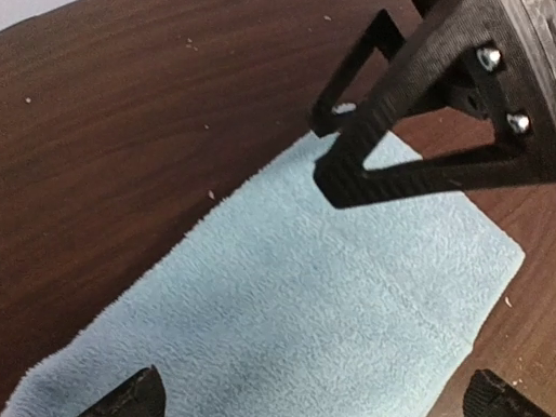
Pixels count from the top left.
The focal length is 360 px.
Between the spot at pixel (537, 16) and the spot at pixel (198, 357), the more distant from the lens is the spot at pixel (198, 357).
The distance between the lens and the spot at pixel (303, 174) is 21.6 cm.
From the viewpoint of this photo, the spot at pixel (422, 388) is 16.8 cm away.
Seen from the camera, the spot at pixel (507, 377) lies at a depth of 18.0 cm.
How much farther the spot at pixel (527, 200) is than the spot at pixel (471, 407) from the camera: 16.4 cm.
